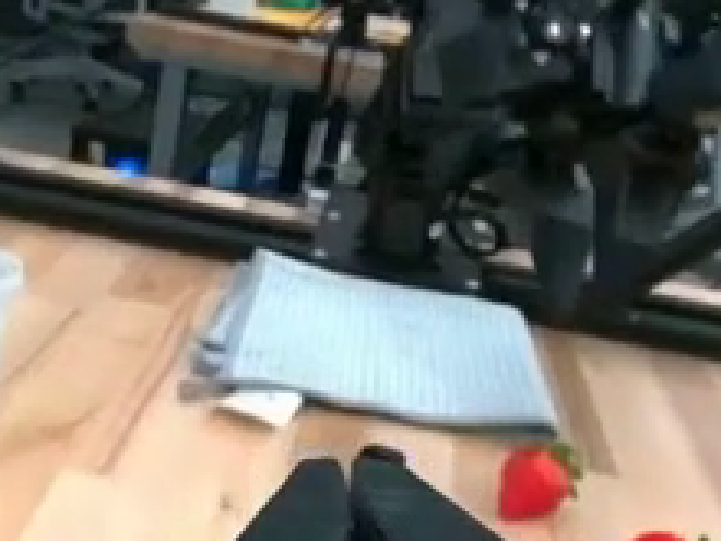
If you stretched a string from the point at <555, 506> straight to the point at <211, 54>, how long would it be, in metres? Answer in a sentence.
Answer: The point at <211, 54> lies at a distance from the point at <555, 506> of about 1.737 metres.
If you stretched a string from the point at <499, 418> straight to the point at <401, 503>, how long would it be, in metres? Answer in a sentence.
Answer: The point at <401, 503> lies at a distance from the point at <499, 418> of about 0.515 metres.
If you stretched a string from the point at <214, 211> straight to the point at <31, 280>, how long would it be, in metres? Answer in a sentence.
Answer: The point at <31, 280> lies at a distance from the point at <214, 211> of about 0.206 metres.
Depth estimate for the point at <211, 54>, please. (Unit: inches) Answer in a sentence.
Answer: The estimated depth of the point at <211, 54> from the camera is 83.3 inches.
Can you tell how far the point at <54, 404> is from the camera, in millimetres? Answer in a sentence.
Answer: Relative to the camera, the point at <54, 404> sits at a depth of 524 millimetres.
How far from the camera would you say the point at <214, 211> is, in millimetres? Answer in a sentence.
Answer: The point at <214, 211> sits 856 millimetres from the camera.
